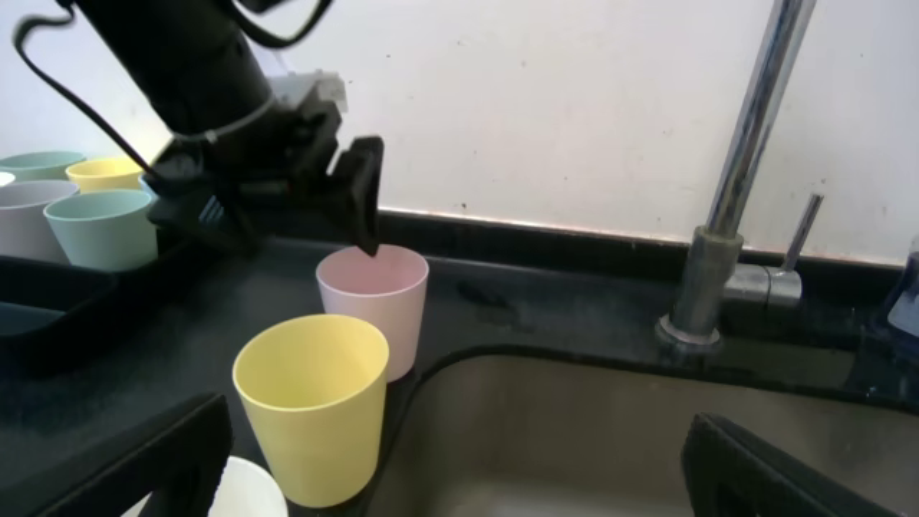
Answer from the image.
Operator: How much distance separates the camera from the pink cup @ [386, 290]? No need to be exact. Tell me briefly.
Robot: Around 36 centimetres.
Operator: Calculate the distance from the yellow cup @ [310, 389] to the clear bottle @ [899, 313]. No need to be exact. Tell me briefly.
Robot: About 49 centimetres.
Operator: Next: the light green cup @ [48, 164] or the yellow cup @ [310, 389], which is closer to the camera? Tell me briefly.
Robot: It looks like the yellow cup is nearer.
